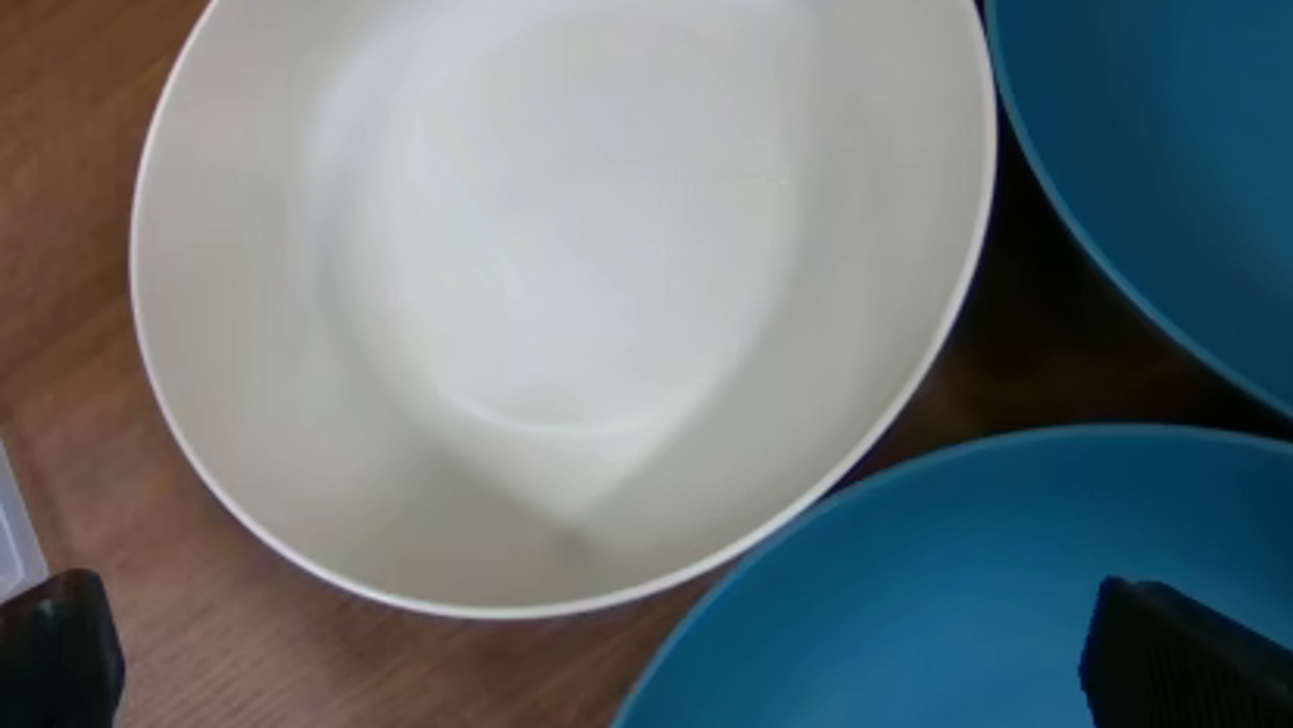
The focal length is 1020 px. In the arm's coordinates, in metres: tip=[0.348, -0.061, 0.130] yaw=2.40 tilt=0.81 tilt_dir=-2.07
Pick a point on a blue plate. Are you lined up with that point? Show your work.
Blue plate: pixel (863, 688)
Going straight down, the gripper lands at: (765, 624)
Error right in the picture ≈ 0.016 m
Error up in the picture ≈ -0.013 m
Picture right, in the arm's axes = (cos(yaw), sin(yaw)) = (cos(2.40), sin(2.40)) = (-0.737, 0.675)
Picture up, in the arm's axes = (-sin(yaw), cos(yaw)) = (-0.675, -0.737)
Move = error right × picture right + error up × picture up = 0.016 × (-0.737, 0.675) + (-0.013) × (-0.675, -0.737) = (-0.003, 0.020) m
New position = tip + move = (0.348, -0.061) + (-0.003, 0.020) = (0.345, -0.041) m
Length of the move = √((-0.003)² + 0.020²) = 0.02022 m
Lined up (within 0.02 m)? 0.02022 ≥ 0.02, so no
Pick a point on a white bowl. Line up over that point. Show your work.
White bowl: pixel (569, 151)
Going straight down, the gripper lands at: (765, 624)
Error right in the picture ≈ -0.053 m
Error up in the picture ≈ 0.121 m
Picture right, in the arm's axes = (cos(yaw), sin(yaw)) = (cos(2.40), sin(2.40)) = (-0.737, 0.675)
Picture up, in the arm's axes = (-sin(yaw), cos(yaw)) = (-0.675, -0.737)
Move = error right × picture right + error up × picture up = -0.053 × (-0.737, 0.675) + 0.121 × (-0.675, -0.737) = (-0.043, -0.125) m
New position = tip + move = (0.348, -0.061) + (-0.043, -0.125) = (0.305, -0.186) m
Length of the move = √((-0.043)² + (-0.125)²) = 0.132 m
Lined up to begin with (within 0.02 m)? 0.132 ≥ 0.02, so no
